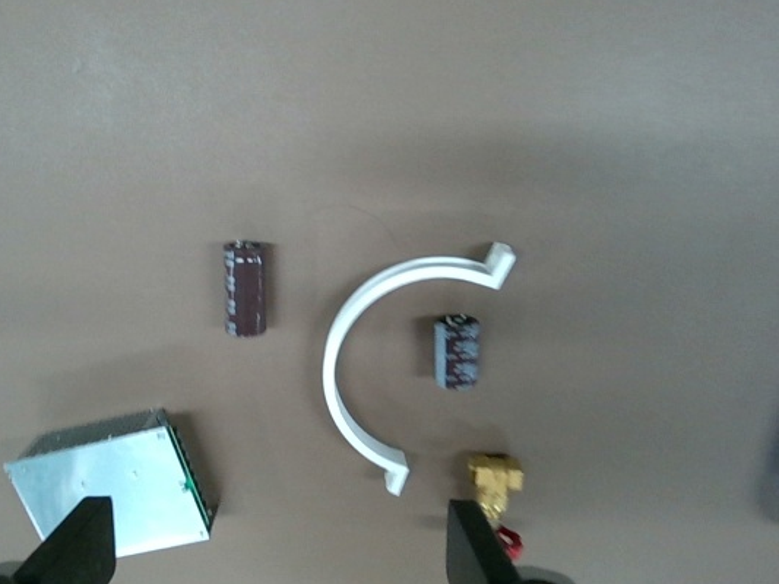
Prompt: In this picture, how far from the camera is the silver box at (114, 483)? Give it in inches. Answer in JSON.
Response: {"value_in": 16.3}

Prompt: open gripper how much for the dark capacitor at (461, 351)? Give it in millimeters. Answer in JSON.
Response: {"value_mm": 32}

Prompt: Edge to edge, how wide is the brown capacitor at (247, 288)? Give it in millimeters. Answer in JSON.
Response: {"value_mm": 27}

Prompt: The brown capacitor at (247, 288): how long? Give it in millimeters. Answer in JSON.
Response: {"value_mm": 64}

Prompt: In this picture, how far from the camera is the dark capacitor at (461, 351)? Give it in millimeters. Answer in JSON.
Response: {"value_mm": 384}

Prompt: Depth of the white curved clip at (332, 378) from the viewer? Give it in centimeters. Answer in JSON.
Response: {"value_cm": 40.0}

